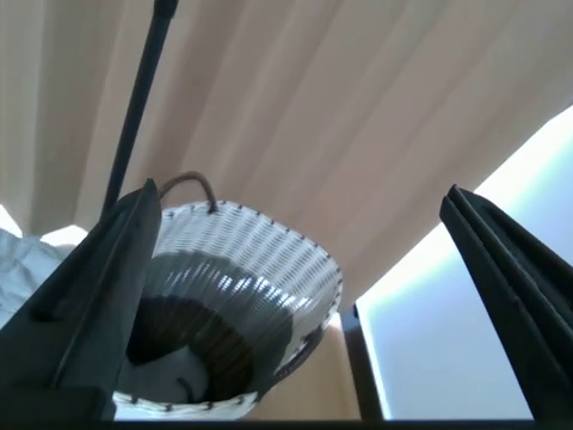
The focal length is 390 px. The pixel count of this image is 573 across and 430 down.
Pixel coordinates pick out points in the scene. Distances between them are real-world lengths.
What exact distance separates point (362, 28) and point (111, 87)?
50.0 cm

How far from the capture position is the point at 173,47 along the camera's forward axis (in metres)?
0.716

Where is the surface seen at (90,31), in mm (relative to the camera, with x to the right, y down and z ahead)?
(-342, -319, 671)

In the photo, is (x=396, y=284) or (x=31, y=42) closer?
(x=31, y=42)

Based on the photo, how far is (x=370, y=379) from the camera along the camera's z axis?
3.426 feet

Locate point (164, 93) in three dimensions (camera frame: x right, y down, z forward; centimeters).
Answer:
(-24.5, -24.3, 78.2)

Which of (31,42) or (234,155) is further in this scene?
(234,155)

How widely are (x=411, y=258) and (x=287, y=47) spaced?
60.0 cm

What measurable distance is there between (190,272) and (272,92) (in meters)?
0.415

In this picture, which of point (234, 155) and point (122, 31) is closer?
point (122, 31)

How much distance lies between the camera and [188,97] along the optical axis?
800 millimetres

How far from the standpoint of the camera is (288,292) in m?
0.805

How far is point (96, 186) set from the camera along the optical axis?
0.939 meters

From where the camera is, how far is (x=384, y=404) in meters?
0.992

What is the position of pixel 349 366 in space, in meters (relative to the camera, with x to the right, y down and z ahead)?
(0.179, 0.430, 1.125)

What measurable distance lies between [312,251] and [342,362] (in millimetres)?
526

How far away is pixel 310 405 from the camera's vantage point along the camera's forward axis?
0.996m

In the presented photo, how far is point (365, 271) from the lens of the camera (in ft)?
3.673

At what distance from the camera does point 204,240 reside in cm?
75.2

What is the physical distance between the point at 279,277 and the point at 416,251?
0.400 meters

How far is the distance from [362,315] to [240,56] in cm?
75.7
